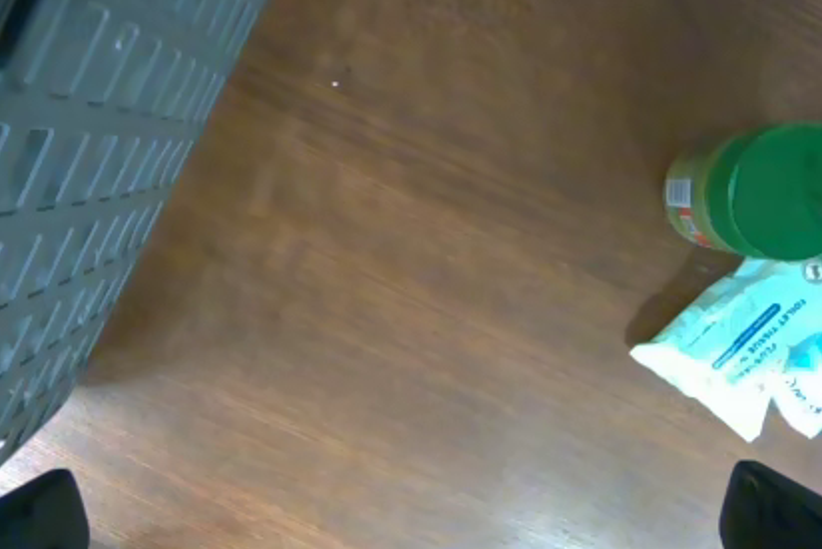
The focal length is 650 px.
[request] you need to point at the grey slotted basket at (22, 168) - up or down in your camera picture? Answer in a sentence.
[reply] Shift up.
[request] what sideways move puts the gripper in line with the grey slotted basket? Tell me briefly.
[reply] From here, 10.9 centimeters left.
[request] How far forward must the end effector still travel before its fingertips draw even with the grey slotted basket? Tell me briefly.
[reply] 10.5 centimeters more.
